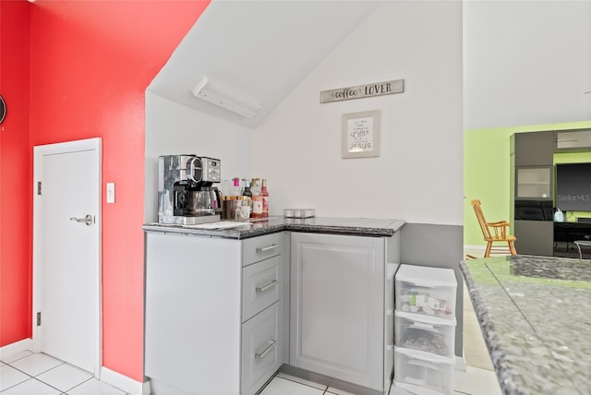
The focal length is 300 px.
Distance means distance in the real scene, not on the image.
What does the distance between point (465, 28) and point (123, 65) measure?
2.73 metres

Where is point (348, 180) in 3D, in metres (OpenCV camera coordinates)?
(0.44, -0.14, 2.53)

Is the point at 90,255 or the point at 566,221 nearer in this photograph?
the point at 90,255

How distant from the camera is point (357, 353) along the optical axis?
180 centimetres

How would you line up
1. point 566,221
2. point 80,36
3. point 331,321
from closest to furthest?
1. point 331,321
2. point 80,36
3. point 566,221

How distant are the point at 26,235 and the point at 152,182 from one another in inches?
56.6

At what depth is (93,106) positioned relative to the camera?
2162 millimetres

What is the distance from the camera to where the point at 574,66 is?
3.13m

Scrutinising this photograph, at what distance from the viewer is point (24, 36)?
2.47 metres

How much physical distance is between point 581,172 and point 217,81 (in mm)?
6703

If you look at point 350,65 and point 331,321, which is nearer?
point 331,321

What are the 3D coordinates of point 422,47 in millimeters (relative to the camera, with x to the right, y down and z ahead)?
(954, -1127, 2279)

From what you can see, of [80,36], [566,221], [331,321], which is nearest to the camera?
[331,321]

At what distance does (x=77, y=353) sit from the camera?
2.20 meters

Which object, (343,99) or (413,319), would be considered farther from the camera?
(343,99)

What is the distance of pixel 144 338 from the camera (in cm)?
190

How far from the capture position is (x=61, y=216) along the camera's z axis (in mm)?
2312

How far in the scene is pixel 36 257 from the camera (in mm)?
2443

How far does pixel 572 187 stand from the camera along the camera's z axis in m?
5.57

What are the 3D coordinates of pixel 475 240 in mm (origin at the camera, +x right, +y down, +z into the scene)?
(4043, 967, 6828)

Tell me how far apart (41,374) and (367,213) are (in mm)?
2613

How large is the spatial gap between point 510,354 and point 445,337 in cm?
172

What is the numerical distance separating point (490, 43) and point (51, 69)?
12.3ft
